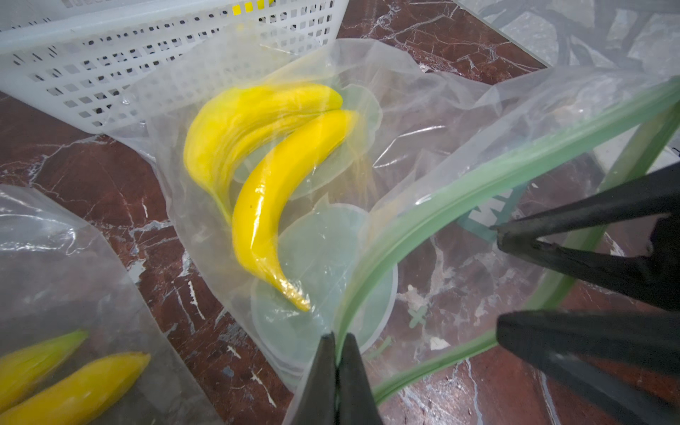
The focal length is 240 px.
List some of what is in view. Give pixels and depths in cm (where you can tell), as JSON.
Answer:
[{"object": "bench", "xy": [92, 166], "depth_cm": 22.6}, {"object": "green zip strip", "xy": [441, 198]}]

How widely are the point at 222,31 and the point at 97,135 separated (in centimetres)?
16.5

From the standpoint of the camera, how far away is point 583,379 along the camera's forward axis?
80 millimetres

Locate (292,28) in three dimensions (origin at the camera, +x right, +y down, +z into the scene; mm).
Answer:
(-46, -169, 235)

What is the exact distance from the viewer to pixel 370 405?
0.207 feet

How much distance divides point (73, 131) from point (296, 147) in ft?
0.78

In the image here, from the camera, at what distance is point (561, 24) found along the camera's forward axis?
1.278 ft

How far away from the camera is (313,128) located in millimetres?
210

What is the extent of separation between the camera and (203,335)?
7.00 inches

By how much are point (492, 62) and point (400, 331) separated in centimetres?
37.7

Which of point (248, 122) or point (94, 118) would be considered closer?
point (248, 122)

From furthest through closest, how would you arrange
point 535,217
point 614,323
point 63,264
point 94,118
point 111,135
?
1. point 111,135
2. point 94,118
3. point 63,264
4. point 535,217
5. point 614,323

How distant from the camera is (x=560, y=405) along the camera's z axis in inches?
7.01

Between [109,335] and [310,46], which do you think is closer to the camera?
[109,335]

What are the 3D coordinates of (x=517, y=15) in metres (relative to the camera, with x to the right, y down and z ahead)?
(0.319, -0.328, 0.426)

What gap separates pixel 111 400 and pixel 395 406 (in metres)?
0.18

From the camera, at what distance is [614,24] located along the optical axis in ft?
1.14

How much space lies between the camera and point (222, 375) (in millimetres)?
169
